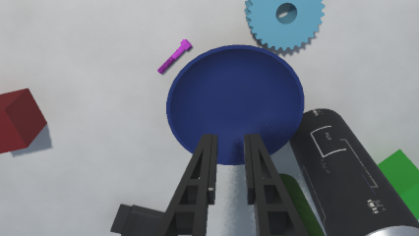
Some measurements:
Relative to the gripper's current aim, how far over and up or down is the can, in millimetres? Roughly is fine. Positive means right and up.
75, -64
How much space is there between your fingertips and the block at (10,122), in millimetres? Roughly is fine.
186
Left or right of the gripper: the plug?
left
